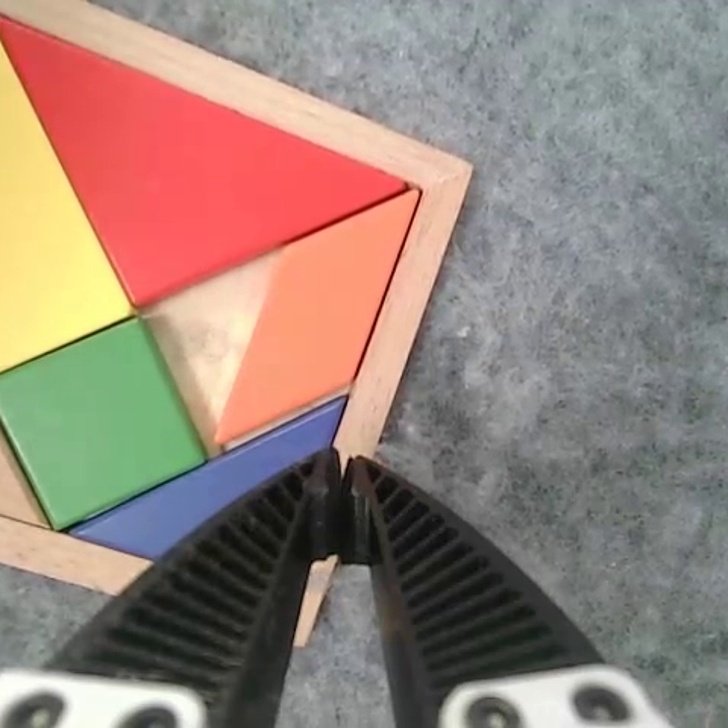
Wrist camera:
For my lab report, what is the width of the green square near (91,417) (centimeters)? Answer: 3.5 centimetres
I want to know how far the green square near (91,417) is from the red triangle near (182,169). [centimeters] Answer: 5.8 centimetres
